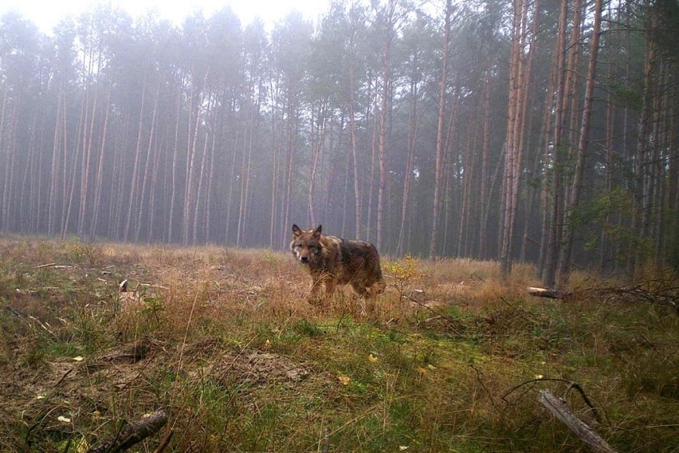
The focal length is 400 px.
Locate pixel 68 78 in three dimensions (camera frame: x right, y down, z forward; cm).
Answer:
(-2090, -1142, 3089)

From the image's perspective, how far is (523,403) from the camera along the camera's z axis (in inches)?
105

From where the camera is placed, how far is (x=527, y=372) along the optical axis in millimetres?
3650

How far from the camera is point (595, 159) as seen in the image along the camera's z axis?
69.3 feet

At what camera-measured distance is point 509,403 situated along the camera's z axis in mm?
2609

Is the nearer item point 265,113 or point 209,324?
point 209,324

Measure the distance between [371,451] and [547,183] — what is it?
1172 cm

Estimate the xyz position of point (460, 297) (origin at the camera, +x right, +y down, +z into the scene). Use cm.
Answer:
(253, 149, 838)

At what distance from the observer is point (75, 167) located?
29172 mm

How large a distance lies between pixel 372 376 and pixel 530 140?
2387 centimetres

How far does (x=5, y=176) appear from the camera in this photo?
33.8m

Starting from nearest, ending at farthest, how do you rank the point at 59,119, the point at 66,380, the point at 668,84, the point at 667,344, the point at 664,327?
the point at 66,380 < the point at 667,344 < the point at 664,327 < the point at 668,84 < the point at 59,119

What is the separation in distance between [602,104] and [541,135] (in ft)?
11.8

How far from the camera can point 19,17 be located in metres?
28.9

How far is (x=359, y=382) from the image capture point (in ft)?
10.7

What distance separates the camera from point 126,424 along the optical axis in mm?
2201

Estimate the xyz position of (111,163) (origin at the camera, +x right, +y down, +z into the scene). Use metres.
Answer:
(-21.73, -6.05, 38.19)

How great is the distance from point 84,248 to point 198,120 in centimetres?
1711

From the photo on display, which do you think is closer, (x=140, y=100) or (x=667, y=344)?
(x=667, y=344)

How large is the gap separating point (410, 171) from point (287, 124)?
36.0ft

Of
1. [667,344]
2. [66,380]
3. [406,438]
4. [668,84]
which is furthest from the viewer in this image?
[668,84]

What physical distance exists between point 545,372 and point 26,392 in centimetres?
419

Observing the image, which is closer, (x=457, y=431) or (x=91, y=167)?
(x=457, y=431)
